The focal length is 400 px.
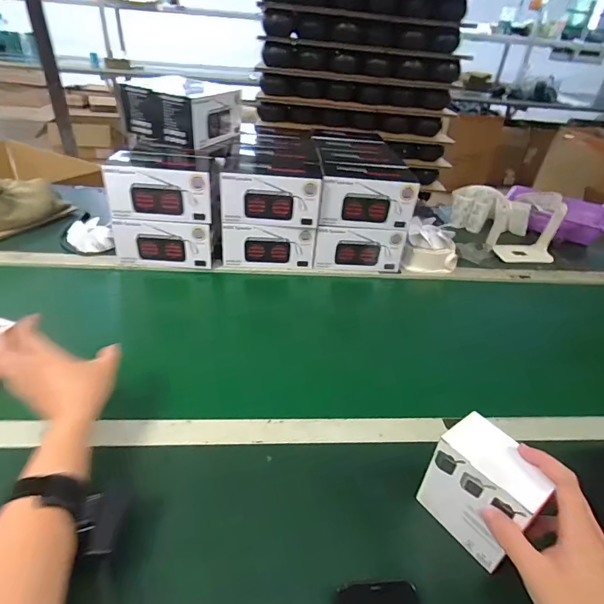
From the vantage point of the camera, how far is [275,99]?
1523mm

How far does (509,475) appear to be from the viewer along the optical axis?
376 mm

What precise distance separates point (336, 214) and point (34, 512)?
0.66 metres

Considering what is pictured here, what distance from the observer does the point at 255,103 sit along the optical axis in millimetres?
1549

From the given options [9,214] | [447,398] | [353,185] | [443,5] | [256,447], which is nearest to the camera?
[256,447]

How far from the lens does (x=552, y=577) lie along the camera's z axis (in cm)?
33.3

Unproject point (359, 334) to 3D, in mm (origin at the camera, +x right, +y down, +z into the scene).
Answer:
(158, 91, 1110)

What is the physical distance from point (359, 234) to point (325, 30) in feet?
3.80

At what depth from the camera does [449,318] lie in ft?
3.13

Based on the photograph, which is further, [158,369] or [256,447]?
[158,369]

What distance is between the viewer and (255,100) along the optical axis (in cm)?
153.6

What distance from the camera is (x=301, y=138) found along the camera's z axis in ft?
3.49

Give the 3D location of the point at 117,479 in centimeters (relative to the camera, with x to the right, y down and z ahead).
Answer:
(-19.0, 18.3, 41.4)

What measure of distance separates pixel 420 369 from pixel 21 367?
2.870ft

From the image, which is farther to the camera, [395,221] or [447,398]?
[447,398]

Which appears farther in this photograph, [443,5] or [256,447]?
[443,5]

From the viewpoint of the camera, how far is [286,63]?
1479mm

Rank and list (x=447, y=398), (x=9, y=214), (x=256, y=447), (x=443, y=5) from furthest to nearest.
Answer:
(x=443, y=5) > (x=447, y=398) > (x=9, y=214) > (x=256, y=447)

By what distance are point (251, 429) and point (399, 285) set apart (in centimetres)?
57.8

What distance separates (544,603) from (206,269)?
2.368 ft

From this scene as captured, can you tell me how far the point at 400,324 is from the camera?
1.03 metres

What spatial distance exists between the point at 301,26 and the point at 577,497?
179.4cm

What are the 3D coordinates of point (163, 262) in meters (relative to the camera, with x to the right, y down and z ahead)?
(-0.285, -0.081, 0.830)
